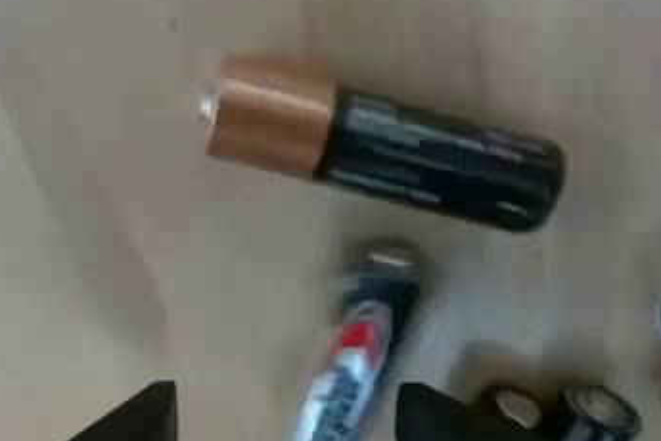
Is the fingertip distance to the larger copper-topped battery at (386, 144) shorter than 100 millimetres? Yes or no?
Yes.
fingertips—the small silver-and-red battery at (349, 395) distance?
Approx. 10 millimetres.
